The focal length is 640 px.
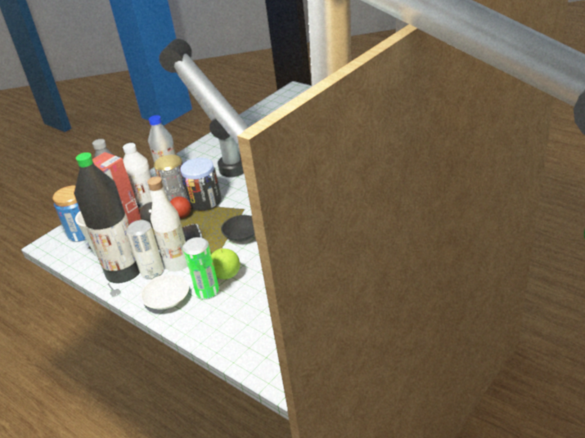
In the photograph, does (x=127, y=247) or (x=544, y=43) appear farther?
(x=127, y=247)

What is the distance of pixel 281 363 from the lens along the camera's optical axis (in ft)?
3.403

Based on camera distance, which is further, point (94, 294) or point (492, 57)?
point (94, 294)

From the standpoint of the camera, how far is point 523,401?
6.696ft

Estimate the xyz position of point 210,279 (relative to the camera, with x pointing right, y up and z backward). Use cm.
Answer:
(-17.4, -13.0, -137.0)

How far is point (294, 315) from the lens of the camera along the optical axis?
0.997 m

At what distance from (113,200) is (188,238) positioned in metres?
0.255

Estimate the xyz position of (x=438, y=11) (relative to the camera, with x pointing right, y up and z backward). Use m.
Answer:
(0.213, 0.301, -0.936)

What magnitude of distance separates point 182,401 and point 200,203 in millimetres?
869

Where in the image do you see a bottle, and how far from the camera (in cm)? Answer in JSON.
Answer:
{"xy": [167, 227], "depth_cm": 141.0}

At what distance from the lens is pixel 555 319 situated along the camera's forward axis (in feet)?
7.562

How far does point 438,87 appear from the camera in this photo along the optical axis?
113.9 cm

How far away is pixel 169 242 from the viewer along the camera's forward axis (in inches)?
56.41

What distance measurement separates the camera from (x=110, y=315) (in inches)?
101.54

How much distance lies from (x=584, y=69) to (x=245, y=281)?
818mm

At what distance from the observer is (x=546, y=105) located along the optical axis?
1.653 metres

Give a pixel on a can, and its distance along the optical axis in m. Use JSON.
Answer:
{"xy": [145, 249], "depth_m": 1.419}

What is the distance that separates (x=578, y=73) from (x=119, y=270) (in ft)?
3.329

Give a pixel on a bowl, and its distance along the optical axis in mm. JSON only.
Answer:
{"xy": [238, 228], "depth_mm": 1584}

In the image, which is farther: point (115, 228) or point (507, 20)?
point (115, 228)
